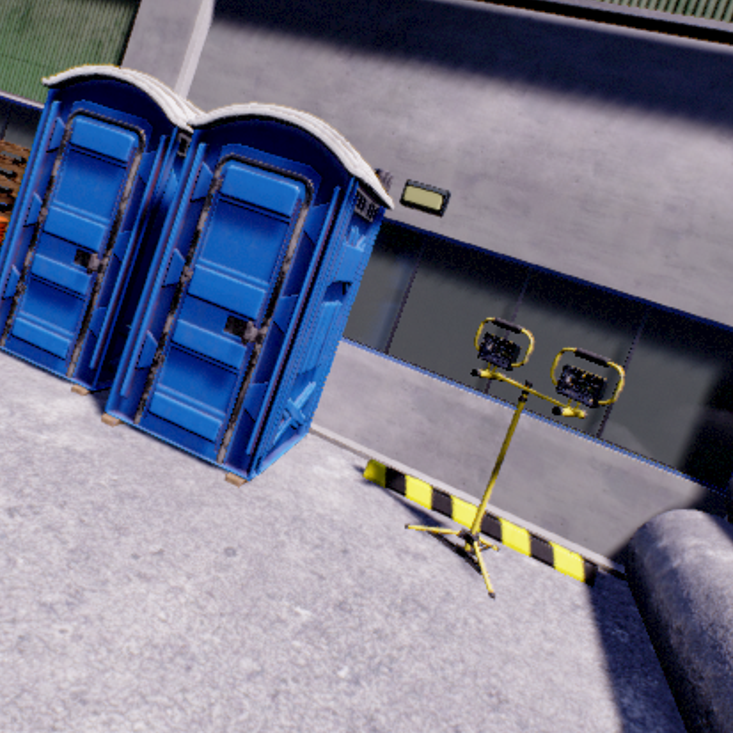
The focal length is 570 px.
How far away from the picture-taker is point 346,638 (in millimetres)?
3448

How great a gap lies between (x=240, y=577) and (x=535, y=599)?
2.43 meters

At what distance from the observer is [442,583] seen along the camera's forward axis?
4.46 m

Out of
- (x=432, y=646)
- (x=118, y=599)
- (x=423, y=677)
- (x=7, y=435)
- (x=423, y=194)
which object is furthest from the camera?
(x=423, y=194)

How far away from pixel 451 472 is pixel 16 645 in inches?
178

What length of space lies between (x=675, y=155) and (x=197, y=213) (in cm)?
456

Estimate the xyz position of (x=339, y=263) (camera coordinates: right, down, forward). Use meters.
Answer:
(-0.24, -0.91, 4.83)

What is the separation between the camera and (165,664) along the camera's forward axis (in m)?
2.75

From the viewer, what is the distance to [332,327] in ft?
18.3

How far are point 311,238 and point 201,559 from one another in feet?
7.84

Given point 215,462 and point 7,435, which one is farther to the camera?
point 215,462

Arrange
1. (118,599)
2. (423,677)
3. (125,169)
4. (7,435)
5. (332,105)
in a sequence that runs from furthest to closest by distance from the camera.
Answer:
(332,105)
(125,169)
(7,435)
(423,677)
(118,599)

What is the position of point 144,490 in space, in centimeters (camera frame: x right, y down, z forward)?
(-158, 85, 405)

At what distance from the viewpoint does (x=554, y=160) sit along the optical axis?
5753 millimetres

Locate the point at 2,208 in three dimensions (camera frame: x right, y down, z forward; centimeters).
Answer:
(-493, -214, 710)

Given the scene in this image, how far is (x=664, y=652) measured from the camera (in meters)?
4.10

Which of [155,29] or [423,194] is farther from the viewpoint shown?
[155,29]

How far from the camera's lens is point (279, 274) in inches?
175

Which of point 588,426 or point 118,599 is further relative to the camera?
point 588,426

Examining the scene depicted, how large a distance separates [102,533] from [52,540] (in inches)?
11.5

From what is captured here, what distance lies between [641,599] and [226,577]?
3209mm

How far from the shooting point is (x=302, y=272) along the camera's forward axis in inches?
176

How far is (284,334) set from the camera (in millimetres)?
4465
